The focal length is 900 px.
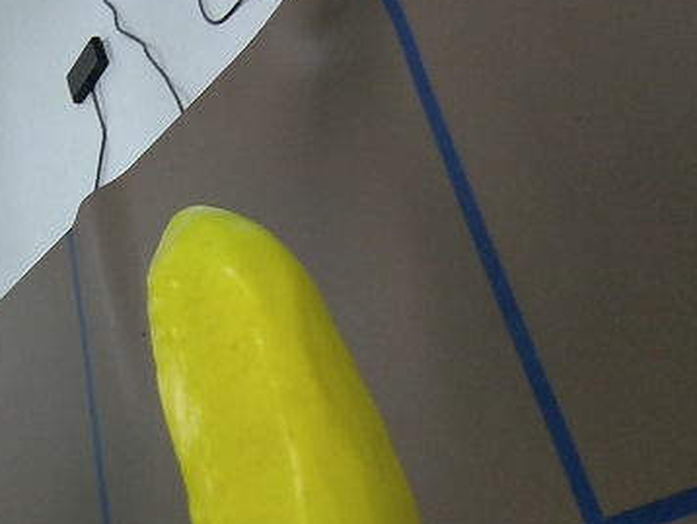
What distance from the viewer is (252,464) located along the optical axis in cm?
15.3

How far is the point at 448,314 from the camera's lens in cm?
49.0

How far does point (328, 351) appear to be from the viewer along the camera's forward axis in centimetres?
17.0

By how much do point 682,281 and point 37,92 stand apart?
3.132 feet

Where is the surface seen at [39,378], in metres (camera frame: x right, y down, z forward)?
(-0.282, 0.107, 0.799)

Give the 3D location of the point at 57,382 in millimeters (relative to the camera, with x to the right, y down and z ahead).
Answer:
(-258, 107, 777)

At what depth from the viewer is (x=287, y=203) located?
0.599 meters

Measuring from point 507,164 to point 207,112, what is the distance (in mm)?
281

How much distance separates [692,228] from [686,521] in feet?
0.409

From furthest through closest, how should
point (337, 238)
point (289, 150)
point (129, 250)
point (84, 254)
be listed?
point (84, 254) > point (129, 250) > point (289, 150) > point (337, 238)

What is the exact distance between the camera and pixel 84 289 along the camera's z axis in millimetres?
767

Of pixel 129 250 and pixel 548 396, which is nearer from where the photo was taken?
pixel 548 396

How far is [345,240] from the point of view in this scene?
55.4 centimetres

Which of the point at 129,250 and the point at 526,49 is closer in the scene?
the point at 526,49

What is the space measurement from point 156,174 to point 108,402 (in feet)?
0.619

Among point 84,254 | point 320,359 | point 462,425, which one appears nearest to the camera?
point 320,359

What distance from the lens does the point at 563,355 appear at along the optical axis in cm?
43.9

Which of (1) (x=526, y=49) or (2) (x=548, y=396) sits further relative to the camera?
(1) (x=526, y=49)

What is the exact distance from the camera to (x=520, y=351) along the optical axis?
1.494 ft

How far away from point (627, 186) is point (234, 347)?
31.0cm

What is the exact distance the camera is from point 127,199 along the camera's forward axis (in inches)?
29.10

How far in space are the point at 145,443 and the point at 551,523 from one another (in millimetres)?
344

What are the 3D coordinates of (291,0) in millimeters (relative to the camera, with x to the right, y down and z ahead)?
(-40, -181, 626)
